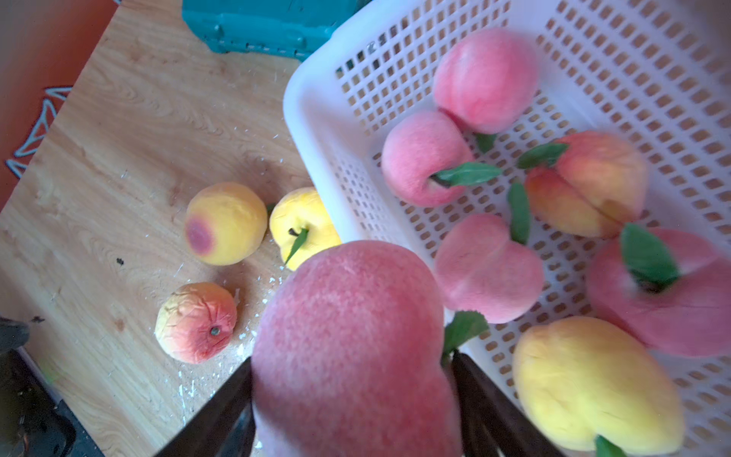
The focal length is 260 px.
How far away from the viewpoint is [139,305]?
331 mm

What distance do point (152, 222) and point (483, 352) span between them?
0.425m

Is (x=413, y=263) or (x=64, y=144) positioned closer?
(x=413, y=263)

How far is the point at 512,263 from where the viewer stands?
16.8 cm

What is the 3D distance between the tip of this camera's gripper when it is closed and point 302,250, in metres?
0.133

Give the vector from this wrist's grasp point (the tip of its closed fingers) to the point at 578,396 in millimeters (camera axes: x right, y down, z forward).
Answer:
(123, 40, 49)

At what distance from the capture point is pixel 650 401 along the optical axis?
0.440ft

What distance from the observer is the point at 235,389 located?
77mm

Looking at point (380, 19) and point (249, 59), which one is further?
point (249, 59)

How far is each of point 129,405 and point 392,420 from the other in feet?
1.342

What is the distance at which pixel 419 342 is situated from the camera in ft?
0.233

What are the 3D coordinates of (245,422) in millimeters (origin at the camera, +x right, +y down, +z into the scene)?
(-36, 60, 82)

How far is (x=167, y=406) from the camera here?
29.6cm

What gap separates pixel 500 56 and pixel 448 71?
0.120ft

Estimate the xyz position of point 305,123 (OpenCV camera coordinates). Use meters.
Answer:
(-0.039, -0.069, 0.190)

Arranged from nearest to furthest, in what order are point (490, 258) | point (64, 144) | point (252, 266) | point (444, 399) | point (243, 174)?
point (444, 399) < point (490, 258) < point (252, 266) < point (243, 174) < point (64, 144)

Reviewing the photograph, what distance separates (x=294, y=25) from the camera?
27.7 centimetres

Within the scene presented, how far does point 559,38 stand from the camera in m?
0.228

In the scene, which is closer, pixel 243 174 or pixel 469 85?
pixel 469 85

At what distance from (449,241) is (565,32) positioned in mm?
203

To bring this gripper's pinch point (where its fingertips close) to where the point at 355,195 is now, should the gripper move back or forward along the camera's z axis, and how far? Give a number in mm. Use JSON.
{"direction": "forward", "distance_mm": 97}

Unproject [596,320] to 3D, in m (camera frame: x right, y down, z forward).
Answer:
(0.155, 0.059, 0.167)

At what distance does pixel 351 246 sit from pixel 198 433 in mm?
60

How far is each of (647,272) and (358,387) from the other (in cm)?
19.8

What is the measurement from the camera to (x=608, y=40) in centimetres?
20.0

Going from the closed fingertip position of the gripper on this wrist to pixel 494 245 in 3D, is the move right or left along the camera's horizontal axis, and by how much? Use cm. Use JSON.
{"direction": "right", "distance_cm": 9.3}

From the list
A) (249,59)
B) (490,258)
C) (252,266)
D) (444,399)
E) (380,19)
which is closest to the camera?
(444,399)
